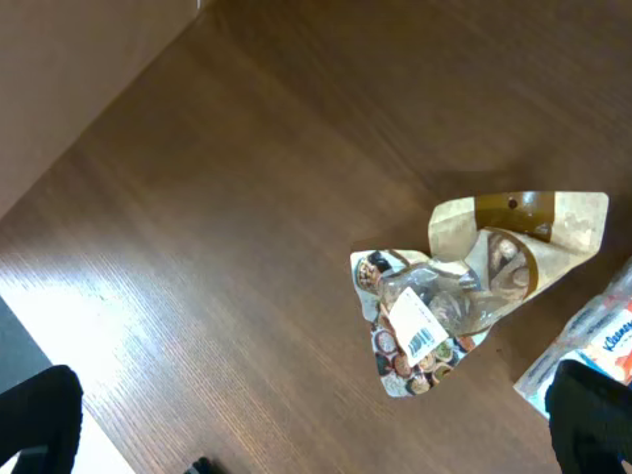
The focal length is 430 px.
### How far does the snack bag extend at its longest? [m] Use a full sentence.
The overall length of the snack bag works out to 0.205 m.

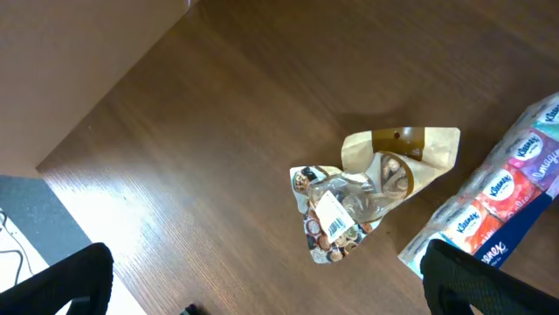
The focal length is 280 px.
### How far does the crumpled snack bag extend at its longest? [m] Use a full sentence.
The overall length of the crumpled snack bag works out to 0.206 m.

